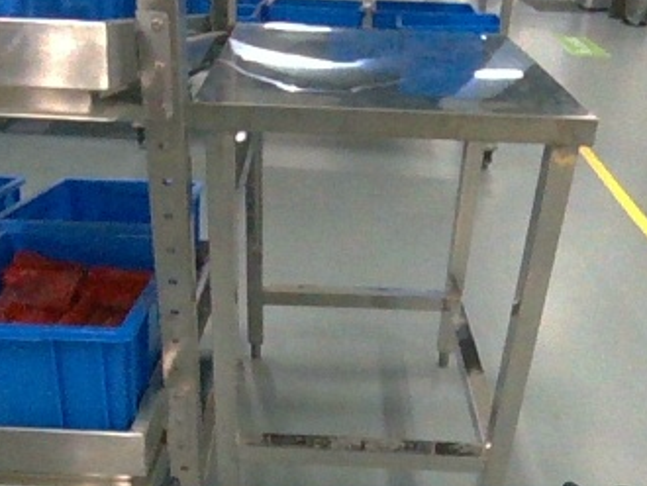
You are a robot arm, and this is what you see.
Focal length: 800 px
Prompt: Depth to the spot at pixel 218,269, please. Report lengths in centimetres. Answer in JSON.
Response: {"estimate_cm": 120}

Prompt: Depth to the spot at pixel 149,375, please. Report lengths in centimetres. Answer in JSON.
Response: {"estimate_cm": 124}

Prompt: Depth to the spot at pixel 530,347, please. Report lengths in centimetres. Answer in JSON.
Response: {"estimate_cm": 126}

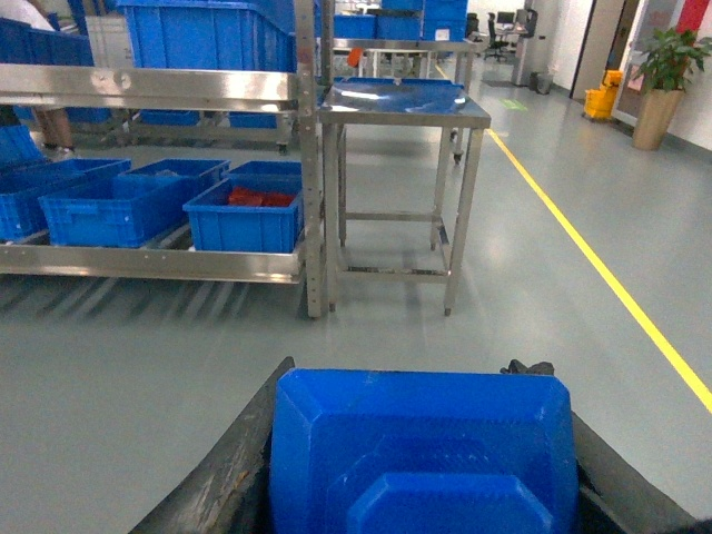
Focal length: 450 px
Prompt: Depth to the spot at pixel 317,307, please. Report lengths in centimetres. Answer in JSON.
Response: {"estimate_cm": 176}

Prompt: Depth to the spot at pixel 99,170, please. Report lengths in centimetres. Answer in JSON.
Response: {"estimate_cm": 199}

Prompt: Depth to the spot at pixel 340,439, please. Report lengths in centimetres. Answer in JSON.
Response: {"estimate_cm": 6}

